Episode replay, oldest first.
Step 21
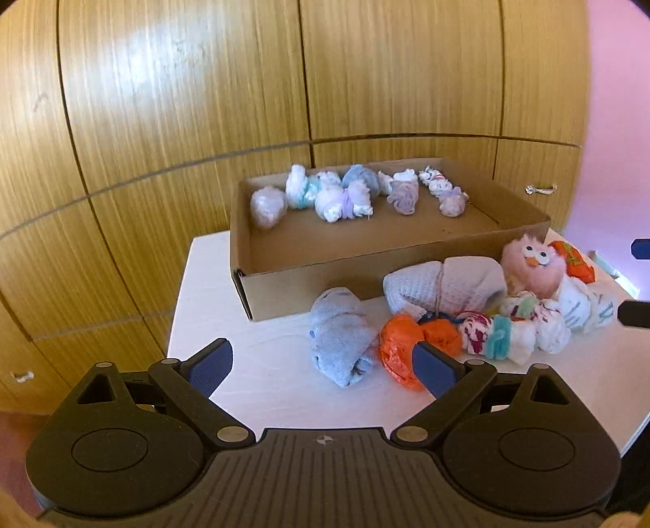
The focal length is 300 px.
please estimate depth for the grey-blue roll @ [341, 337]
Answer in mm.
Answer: 169 millimeters, roughly.
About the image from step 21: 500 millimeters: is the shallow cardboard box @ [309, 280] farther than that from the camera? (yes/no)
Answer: No
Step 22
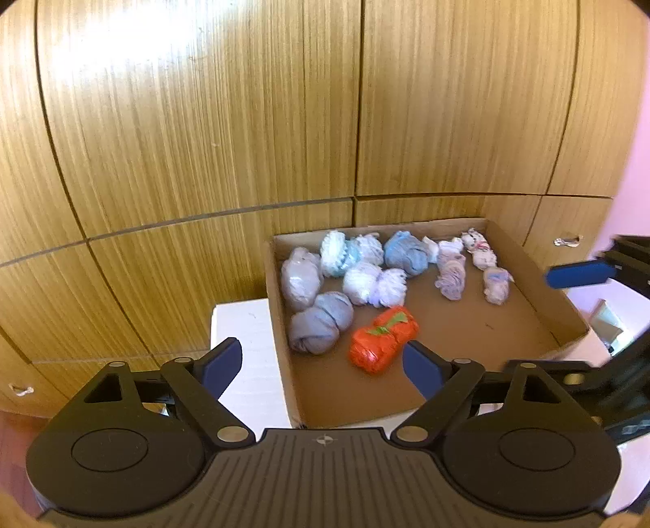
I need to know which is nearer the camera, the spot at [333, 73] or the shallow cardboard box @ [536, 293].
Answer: It's the spot at [333, 73].
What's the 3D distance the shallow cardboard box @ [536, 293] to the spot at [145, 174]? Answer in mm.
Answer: 467 millimeters
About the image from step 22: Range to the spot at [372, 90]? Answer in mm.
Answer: Roughly 259 millimeters from the viewpoint.
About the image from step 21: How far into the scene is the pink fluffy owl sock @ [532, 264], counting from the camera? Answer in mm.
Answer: I'd estimate 211 millimeters.
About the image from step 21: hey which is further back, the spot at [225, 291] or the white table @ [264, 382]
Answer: The spot at [225, 291] sits farther back.
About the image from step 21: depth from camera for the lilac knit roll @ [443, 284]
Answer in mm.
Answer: Its depth is about 201 millimeters.
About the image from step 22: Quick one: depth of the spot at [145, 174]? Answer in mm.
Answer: That's 261 millimeters.
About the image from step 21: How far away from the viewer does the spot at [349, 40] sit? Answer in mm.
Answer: I'd estimate 305 millimeters.
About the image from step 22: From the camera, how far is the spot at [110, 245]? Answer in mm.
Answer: Approximately 301 millimeters.
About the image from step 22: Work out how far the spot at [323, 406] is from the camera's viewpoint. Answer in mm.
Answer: It's about 238 millimeters away.
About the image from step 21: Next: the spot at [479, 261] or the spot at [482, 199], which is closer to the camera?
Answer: The spot at [479, 261] is the nearer one.
